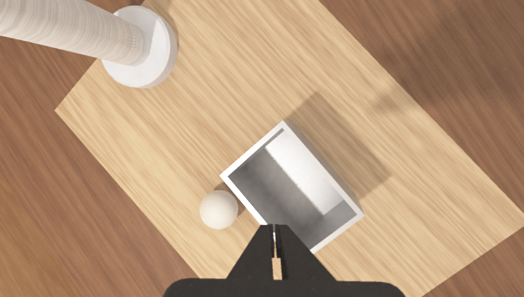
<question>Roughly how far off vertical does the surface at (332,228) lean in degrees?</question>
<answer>0°</answer>
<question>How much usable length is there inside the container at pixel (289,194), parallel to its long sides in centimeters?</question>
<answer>9.9 cm</answer>
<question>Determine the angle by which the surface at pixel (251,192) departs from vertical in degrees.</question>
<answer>0°</answer>
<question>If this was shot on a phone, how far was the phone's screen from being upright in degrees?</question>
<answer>78°</answer>
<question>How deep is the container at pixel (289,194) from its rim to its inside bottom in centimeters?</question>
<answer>6.8 cm</answer>
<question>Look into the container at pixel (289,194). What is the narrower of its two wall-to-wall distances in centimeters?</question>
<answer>6.8 cm</answer>
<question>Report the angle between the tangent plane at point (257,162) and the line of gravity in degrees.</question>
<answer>90°</answer>
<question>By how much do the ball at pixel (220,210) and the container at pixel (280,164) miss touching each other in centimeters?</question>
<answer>2.6 cm</answer>
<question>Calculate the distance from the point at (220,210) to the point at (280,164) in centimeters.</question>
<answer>8.3 cm</answer>
